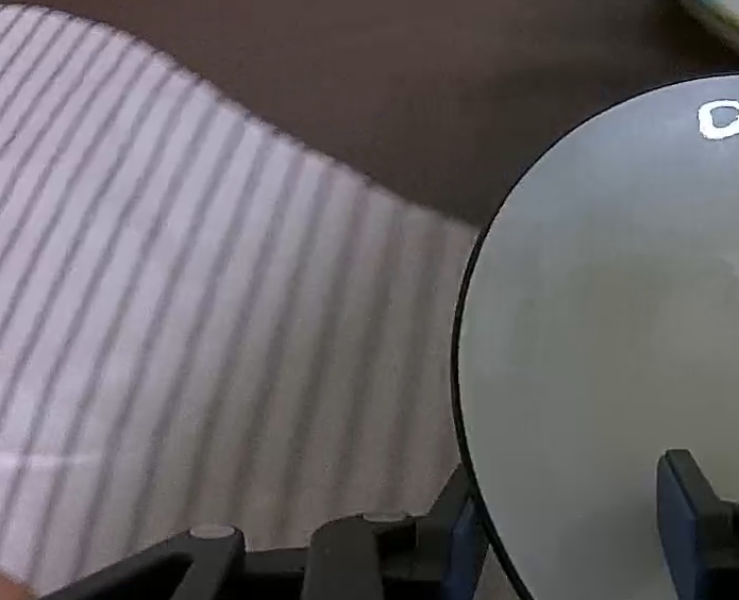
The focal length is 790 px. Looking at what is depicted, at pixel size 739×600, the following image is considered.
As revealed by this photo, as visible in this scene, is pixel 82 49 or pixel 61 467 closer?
pixel 61 467

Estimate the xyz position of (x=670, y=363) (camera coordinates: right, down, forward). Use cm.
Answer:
(7.1, 1.5, 18.1)

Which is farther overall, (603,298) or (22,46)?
(22,46)

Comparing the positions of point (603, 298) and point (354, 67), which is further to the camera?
point (354, 67)

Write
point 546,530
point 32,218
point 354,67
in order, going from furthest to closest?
point 354,67 → point 32,218 → point 546,530

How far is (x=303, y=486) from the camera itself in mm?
186

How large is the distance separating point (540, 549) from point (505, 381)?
1.46 inches

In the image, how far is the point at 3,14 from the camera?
0.282 m

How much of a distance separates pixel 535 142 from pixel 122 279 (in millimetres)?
133

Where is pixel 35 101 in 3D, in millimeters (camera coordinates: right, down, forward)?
(-118, -66, 255)

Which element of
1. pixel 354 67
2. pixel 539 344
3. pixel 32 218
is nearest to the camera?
pixel 539 344

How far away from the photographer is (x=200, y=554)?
92mm

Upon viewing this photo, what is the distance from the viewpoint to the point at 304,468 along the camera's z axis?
0.188 metres

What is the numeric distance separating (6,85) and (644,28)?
0.239 m

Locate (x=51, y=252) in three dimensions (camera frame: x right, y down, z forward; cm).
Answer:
(-9.4, -1.3, 22.3)

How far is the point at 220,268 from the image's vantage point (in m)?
0.221

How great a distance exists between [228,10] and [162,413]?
157mm

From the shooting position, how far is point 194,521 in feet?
0.595

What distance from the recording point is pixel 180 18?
10.95 inches

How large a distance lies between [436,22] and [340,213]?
9.4 cm

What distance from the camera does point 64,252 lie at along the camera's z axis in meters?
0.223

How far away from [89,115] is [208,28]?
0.055 m

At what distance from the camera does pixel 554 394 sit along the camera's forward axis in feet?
0.547
